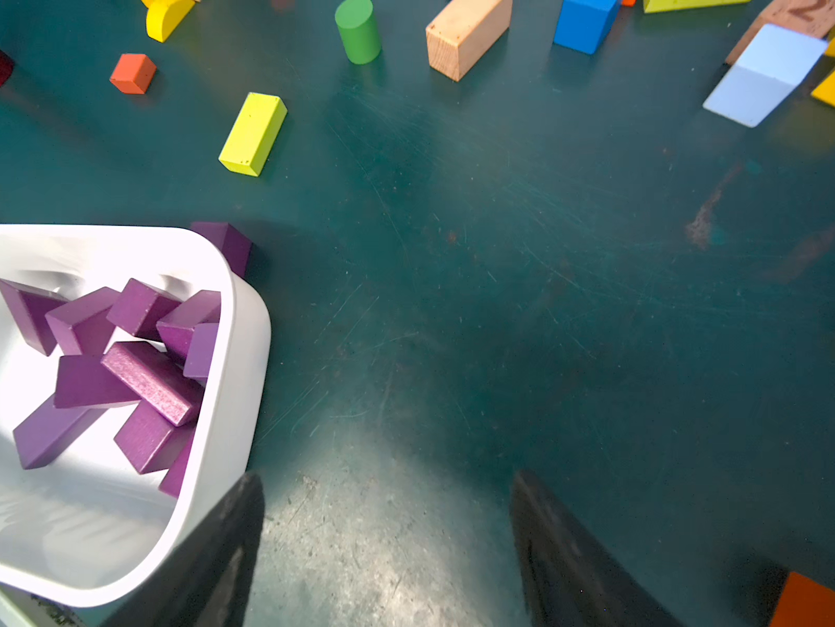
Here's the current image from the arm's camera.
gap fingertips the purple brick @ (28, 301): 11.8 inches.
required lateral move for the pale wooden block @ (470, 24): Right.
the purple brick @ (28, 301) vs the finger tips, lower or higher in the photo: Higher.
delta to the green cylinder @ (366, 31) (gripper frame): Left: 0.5 inches, up: 5.4 inches, forward: 10.3 inches.
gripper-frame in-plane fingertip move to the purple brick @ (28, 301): Left: 9.9 inches, down: 1.0 inches.
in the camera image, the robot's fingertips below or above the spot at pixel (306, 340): Below.
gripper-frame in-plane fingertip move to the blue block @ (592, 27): Right: 5.4 inches, up: 5.2 inches.
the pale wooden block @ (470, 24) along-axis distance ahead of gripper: 9.0 inches.
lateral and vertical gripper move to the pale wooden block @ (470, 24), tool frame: Right: 2.4 inches, up: 5.4 inches.
